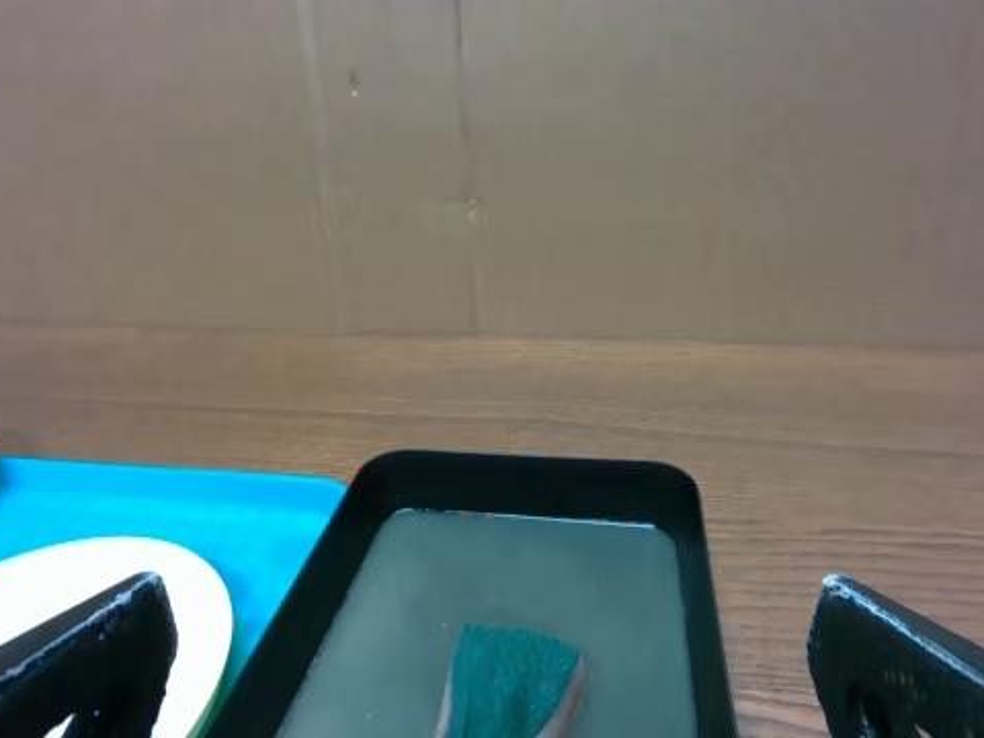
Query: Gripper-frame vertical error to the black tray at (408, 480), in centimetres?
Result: Down by 15.3 centimetres.
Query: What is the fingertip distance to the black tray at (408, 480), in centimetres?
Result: About 30.3 centimetres.
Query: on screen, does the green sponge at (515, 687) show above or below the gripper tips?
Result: Below.
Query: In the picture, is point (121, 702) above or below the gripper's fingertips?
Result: Below.
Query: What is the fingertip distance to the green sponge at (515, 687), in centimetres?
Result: About 18.8 centimetres.
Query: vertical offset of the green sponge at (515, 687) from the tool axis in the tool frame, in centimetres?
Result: Down by 15.1 centimetres.
